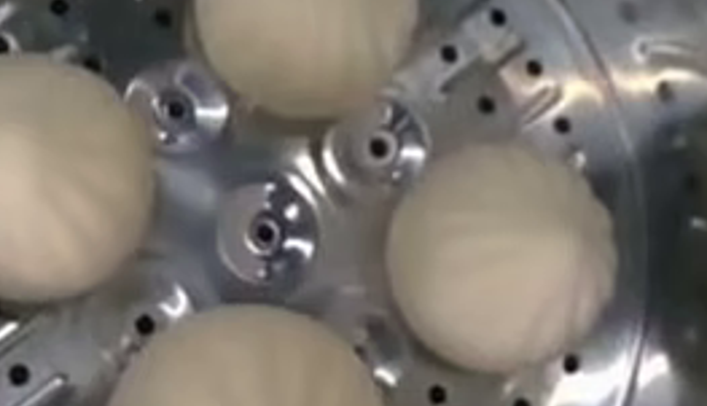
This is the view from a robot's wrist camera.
Measured from the camera, point column 533, row 342 is 28cm away.
The range from the camera to point column 1, row 345 is 27cm.
The estimated depth of point column 356, row 165 from the camera is 31cm.
